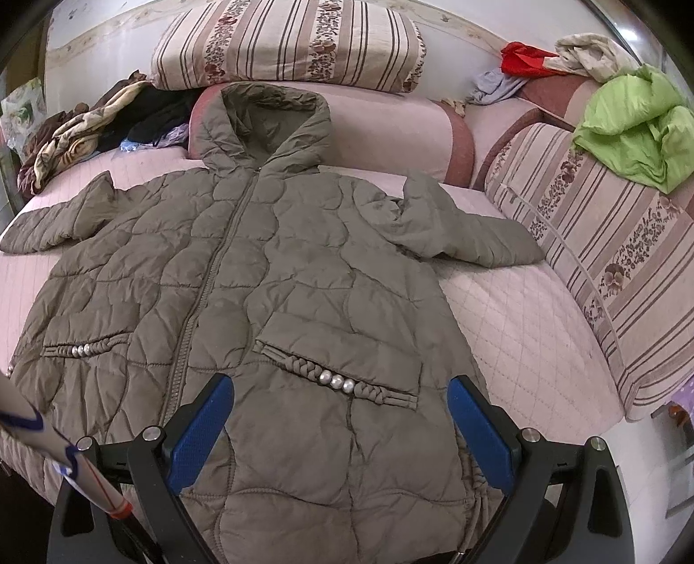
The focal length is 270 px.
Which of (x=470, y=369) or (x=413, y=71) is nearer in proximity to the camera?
(x=470, y=369)

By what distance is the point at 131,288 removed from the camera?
225 mm

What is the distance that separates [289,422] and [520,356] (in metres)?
0.304

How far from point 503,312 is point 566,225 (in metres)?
0.321

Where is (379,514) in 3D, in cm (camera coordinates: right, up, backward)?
(2.4, -16.1, -13.8)

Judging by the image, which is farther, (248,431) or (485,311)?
(485,311)

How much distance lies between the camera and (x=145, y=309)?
21.5 cm

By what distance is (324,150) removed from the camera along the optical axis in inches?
20.17

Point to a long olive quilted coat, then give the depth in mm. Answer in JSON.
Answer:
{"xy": [274, 277], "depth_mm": 280}

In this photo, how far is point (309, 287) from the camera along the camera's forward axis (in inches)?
10.74

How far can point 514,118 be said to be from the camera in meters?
0.604

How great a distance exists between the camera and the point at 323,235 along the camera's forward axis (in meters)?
0.366

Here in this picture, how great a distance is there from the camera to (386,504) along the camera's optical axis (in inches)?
5.61

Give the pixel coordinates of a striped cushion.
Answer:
(612, 268)

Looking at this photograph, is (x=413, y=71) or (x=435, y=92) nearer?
(x=413, y=71)

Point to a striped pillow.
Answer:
[283, 41]

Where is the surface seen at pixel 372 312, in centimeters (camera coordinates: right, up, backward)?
(2.5, -2.9, -25.8)

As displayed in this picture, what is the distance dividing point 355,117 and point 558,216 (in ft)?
1.803

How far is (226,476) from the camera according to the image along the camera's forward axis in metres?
0.132

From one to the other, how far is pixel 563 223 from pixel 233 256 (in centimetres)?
64.7
